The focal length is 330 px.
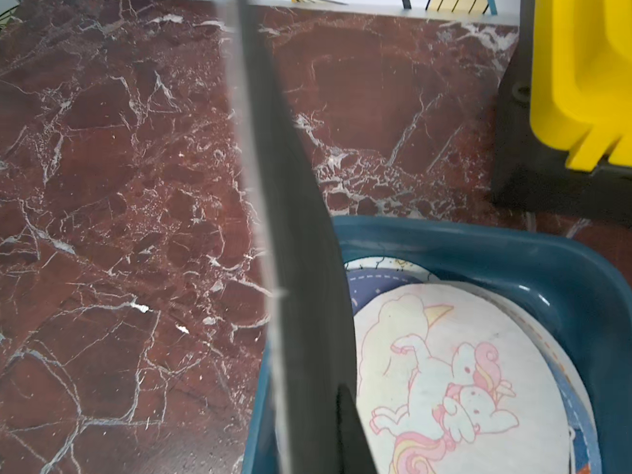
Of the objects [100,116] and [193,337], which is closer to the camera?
[193,337]

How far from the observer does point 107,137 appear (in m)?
0.416

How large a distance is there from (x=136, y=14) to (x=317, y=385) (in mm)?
594

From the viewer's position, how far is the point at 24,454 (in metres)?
0.323

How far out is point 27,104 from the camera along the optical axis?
45.6cm

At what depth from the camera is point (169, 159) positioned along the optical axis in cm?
39.2

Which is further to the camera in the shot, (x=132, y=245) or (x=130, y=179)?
(x=130, y=179)

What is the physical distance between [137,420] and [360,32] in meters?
0.468

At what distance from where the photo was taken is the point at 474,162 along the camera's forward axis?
334mm

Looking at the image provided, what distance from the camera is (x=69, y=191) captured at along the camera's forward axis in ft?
1.316

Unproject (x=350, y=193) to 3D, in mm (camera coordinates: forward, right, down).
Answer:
(345, 37, -45)

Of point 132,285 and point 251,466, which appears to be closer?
point 251,466

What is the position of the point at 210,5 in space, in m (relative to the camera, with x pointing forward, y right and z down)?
(0.457, -0.152, -0.313)

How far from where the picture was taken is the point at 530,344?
25.5 centimetres

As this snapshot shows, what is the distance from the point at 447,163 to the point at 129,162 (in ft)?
1.220

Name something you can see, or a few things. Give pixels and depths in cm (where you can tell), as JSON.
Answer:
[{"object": "edge-on coaster", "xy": [272, 156]}, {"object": "storage box", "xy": [473, 238], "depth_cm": 24.8}]

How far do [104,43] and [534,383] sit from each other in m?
0.636

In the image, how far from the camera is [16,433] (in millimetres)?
330
